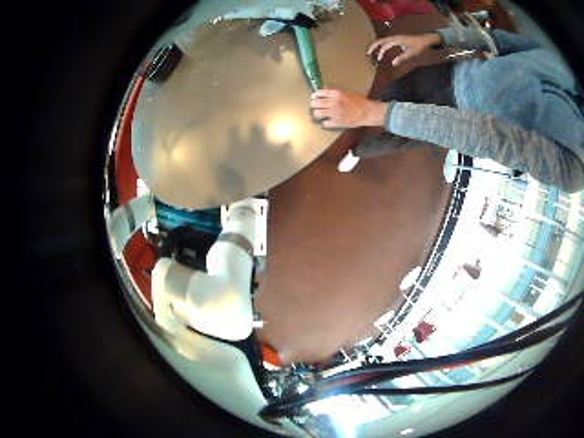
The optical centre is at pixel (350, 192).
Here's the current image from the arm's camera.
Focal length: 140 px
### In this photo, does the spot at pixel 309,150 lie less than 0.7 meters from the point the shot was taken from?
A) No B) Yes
B

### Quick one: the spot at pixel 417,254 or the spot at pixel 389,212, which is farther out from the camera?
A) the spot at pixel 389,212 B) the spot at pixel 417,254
B

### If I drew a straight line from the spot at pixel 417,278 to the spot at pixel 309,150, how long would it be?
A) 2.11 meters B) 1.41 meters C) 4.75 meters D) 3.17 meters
D

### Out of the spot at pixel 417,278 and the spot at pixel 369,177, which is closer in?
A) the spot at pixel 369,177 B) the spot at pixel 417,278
A

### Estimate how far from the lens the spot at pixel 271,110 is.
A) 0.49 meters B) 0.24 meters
B

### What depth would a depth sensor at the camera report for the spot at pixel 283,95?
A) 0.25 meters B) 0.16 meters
A

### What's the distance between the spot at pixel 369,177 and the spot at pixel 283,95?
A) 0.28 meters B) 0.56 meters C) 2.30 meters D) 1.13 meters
D

